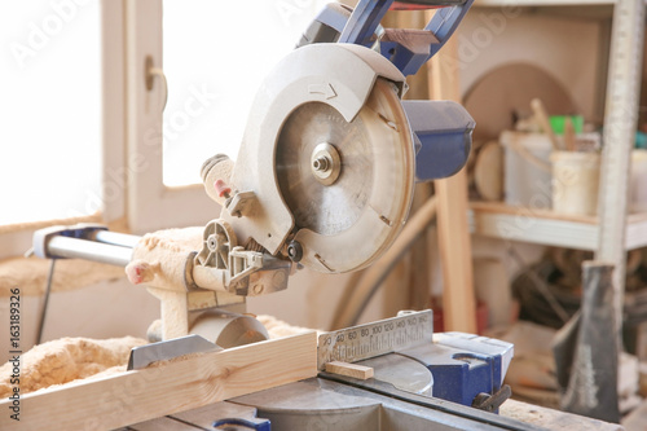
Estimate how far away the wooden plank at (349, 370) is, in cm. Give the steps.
Edge pixels: (324, 365), (373, 375)
Real size ~ 7.0 cm
Size in pixels = sqrt((373 - 324)**2 + (375 - 365)**2) = 50 px
Focal length ~ 1660 px
Distance from the camera = focal length * real size / size in pixels = 1660 * 7.0 / 50 = 232.4 cm
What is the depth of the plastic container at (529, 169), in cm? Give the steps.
Edge pixels: (525, 132), (525, 206)
Real size ~ 17.7 cm
Size in pixels = 206 - 132 = 74 px
Distance from the camera = focal length * real size / size in pixels = 1660 * 17.7 / 74 = 397.1 cm
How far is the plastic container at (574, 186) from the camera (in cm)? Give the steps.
Edge pixels: (574, 151), (574, 214)
Real size ~ 14.0 cm
Size in pixels = 214 - 151 = 63 px
Distance from the camera = focal length * real size / size in pixels = 1660 * 14.0 / 63 = 368.9 cm
